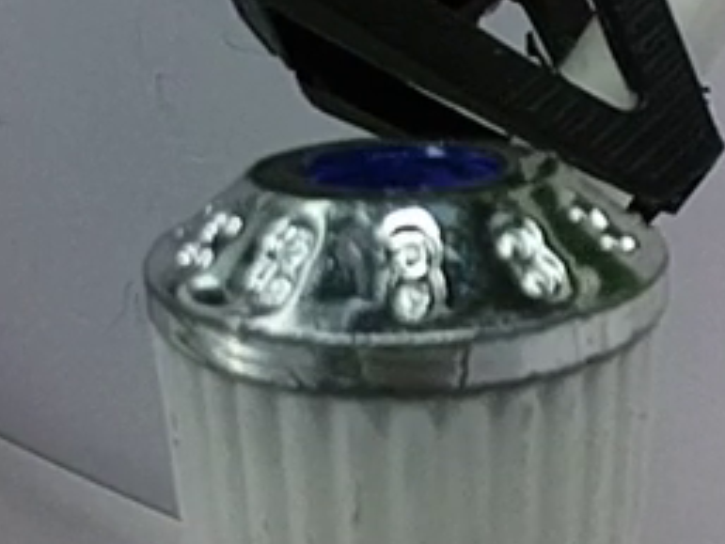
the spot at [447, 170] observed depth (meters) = 0.07
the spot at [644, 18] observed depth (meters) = 0.14
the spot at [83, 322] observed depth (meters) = 0.55
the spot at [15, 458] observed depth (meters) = 0.55
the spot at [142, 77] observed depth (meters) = 0.50
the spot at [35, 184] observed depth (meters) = 0.51
